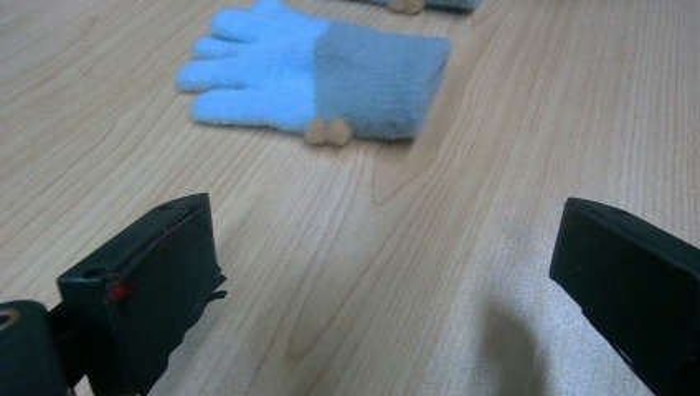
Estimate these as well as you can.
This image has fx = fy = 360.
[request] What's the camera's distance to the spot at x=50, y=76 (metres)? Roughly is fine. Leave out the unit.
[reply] 0.19
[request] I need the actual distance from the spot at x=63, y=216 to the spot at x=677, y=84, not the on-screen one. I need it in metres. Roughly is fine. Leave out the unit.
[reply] 0.26
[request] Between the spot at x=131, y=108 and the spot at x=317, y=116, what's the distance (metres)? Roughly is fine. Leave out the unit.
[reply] 0.10
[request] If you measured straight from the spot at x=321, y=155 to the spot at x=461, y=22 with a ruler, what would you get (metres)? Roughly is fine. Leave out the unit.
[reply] 0.12
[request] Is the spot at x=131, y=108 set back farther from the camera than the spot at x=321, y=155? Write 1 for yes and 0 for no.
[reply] 1
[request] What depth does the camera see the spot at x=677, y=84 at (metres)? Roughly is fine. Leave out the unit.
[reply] 0.16
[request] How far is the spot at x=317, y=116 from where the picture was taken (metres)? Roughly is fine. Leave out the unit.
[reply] 0.15
